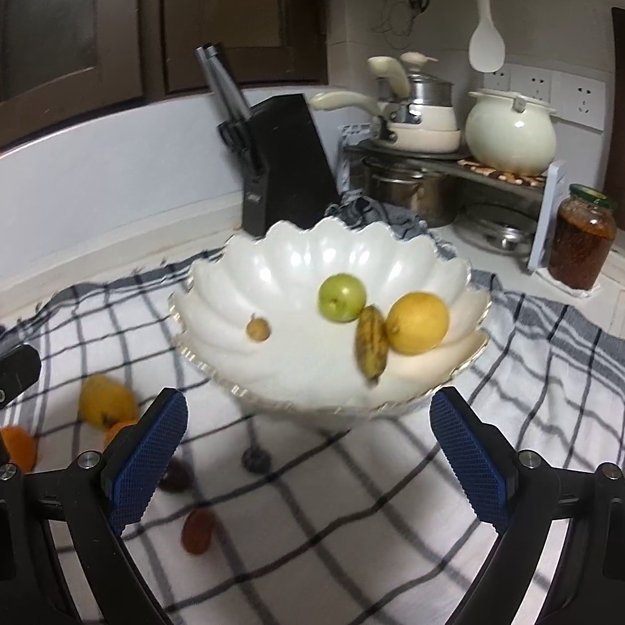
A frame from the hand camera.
Query: If a hand at the photo's centre retreats from the yellow lemon at column 416, row 322, does it go left or right?
Result: left
Query: Does a push to the right in the image carry the jar at column 581, row 237 toward or away from the small brown fruit at column 258, row 328?
Result: away from
Query: With only leftward moves allowed in the camera's view, which of the yellow lemon at column 416, row 322 or the dark berry at column 257, row 460 should be moved to close the gap between them?
Result: the yellow lemon
Query: Which direction should the jar at column 581, row 237 be pushed, away from the camera or toward the camera, so it ends up the same distance from the lens as the dark berry at column 257, row 460?
Result: toward the camera
Query: Tap the small banana at column 370, row 341 on its side farthest from the dark berry at column 257, row 460. Does it scoot left or right as the camera sees it?
Result: left
Query: In a depth image where larger numbers mean farther from the camera, which would have the larger value, the small brown fruit at column 258, row 328 or the dark berry at column 257, row 460?
Result: the small brown fruit
